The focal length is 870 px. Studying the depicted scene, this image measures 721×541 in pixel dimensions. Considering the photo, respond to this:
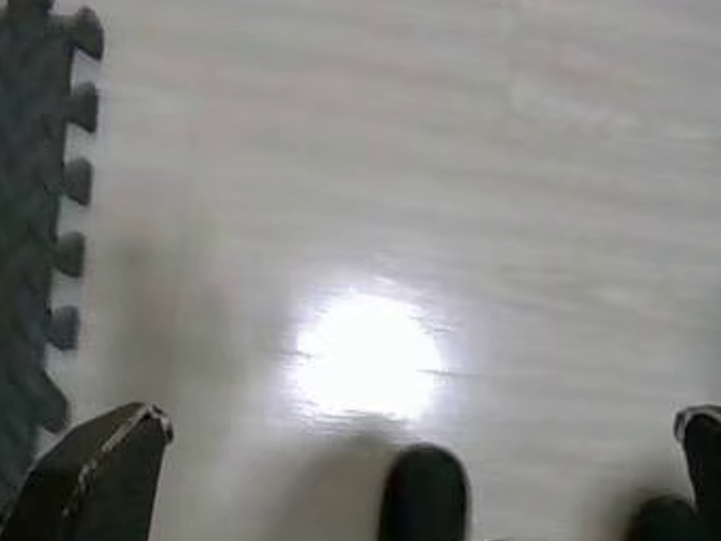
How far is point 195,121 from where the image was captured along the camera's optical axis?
0.621m

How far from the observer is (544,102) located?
637 millimetres

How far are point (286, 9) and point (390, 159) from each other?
0.427 ft

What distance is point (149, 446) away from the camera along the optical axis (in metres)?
0.104

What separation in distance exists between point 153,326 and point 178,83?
0.173 m

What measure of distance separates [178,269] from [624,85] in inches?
14.00

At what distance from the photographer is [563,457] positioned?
0.620 meters

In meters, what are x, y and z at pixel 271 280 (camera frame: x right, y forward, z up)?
(-0.063, 0.615, -0.007)

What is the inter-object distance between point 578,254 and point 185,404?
303 millimetres

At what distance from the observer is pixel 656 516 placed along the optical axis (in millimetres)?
591

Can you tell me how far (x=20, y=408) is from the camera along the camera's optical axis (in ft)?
1.834

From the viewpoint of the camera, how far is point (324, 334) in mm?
614

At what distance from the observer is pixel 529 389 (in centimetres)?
62.3

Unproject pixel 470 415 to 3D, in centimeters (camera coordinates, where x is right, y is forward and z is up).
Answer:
(8.0, 61.9, -10.6)

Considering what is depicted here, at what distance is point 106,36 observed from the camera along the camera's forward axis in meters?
0.624

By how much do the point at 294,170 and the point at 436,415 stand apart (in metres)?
0.204

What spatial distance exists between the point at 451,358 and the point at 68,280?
0.904ft

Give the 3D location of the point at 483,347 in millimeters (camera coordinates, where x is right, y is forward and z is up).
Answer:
(90, 625, -57)
